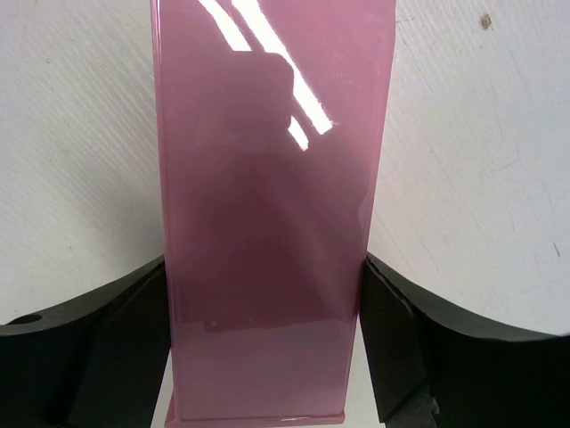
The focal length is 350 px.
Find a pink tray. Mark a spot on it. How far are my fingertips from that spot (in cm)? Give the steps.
Where the fingertips would meet: at (270, 258), depth ≈ 14.9 cm
Pink tray: at (272, 86), depth ≈ 10.3 cm
Forward = object depth − fingertip depth = 10.3 − 14.9 = -4.6 cm
Right of the fingertips ≈ 0.2 cm
Down from the fingertips ≈ -5.6 cm
Distance = √(forward² + right² + down²) = √((-4.6)² + 0.2² + (-5.6)²) = 7.2 cm
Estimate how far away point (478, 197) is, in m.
0.20
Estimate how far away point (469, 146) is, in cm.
18.8
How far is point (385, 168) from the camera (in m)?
0.19
